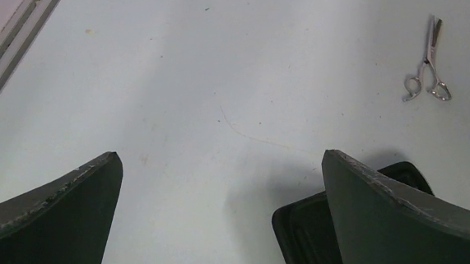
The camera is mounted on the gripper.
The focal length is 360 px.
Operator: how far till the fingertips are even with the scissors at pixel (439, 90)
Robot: 10.0 inches from the fingertips.
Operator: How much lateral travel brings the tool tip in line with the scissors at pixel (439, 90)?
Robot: Just about 11.6 inches right.
